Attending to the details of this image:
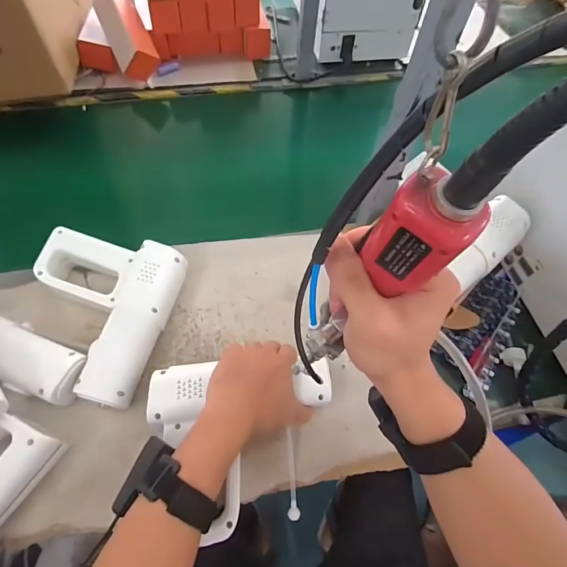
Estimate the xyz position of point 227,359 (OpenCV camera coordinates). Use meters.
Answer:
(-0.062, 0.084, 0.412)

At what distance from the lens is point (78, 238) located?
0.51 meters

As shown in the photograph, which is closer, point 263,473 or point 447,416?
point 447,416

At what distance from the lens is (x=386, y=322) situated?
215 millimetres

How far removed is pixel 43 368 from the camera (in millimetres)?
428

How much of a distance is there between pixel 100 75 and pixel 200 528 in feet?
2.89

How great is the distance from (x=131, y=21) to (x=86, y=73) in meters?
0.15

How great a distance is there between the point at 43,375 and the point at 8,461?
89 mm

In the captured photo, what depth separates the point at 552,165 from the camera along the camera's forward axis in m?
0.46

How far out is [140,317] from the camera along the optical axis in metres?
0.45

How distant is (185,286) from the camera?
53.9cm

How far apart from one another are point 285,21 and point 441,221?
105.7 cm

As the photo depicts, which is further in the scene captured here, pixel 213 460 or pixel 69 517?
pixel 69 517

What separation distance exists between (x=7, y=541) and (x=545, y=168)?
29.58 inches

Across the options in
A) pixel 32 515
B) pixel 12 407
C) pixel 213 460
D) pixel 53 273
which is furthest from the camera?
pixel 53 273

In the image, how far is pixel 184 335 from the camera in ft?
1.69

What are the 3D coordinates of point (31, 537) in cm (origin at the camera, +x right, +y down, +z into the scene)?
(-26.8, 27.0, 39.4)

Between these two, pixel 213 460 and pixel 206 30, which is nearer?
pixel 213 460

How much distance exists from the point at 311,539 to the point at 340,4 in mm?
1410

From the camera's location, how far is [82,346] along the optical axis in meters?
0.46

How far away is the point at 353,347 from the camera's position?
0.756 feet

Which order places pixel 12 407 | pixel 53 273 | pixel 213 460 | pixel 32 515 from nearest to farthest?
pixel 213 460
pixel 32 515
pixel 12 407
pixel 53 273

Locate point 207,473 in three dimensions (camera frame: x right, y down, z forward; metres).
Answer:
(-0.068, 0.170, 0.332)
